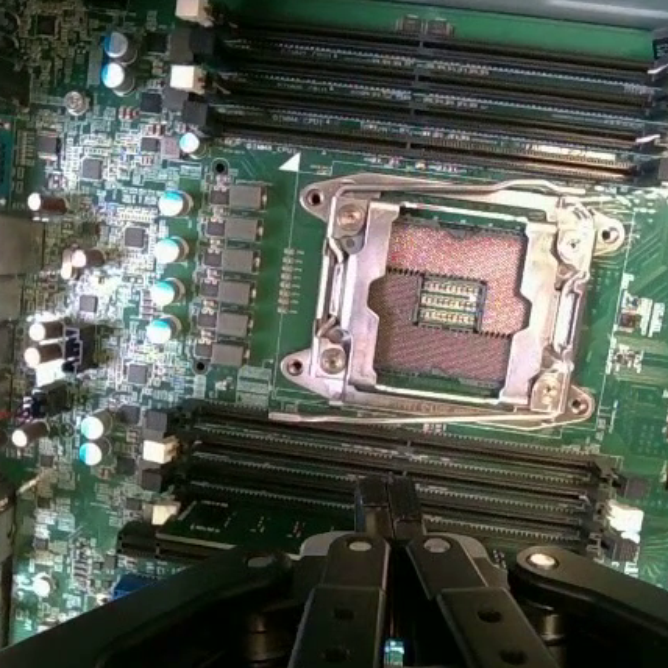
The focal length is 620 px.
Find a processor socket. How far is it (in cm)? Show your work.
Pixel: (451, 300)
Edges: (320, 280), (581, 310)
Apparent size = √((581 − 320)² + (310 − 280)²) = 263 px
Real size ≈ 8.2 cm
Distance from the camera = focal length × real size ÷ apparent size = 620 × 8.2 ÷ 263 = 19.3 cm
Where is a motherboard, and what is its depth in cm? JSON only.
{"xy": [506, 261], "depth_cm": 19.4}
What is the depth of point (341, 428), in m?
0.202
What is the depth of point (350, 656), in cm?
7.3
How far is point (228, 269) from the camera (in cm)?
19.7
